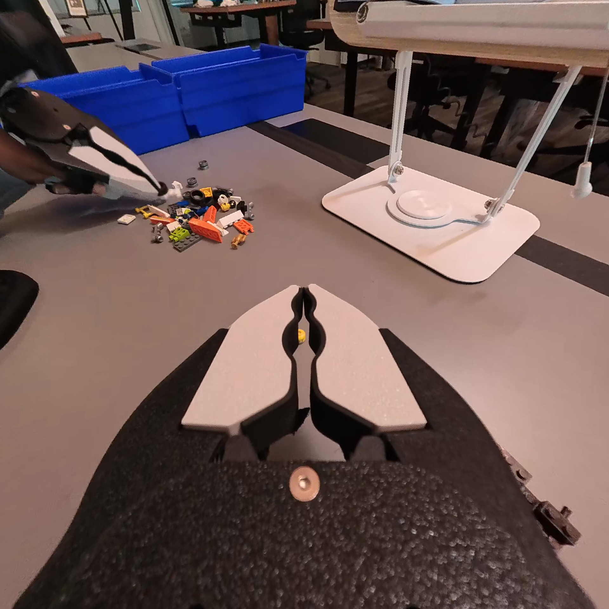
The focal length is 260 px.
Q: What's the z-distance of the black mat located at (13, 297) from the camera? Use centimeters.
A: About 24.9 cm.
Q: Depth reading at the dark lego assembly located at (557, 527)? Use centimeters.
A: About 12.9 cm.
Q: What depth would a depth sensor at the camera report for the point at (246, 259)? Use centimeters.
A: About 28.9 cm.
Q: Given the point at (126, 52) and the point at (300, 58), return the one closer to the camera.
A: The point at (300, 58).
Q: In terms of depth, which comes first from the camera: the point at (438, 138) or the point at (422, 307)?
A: The point at (422, 307).
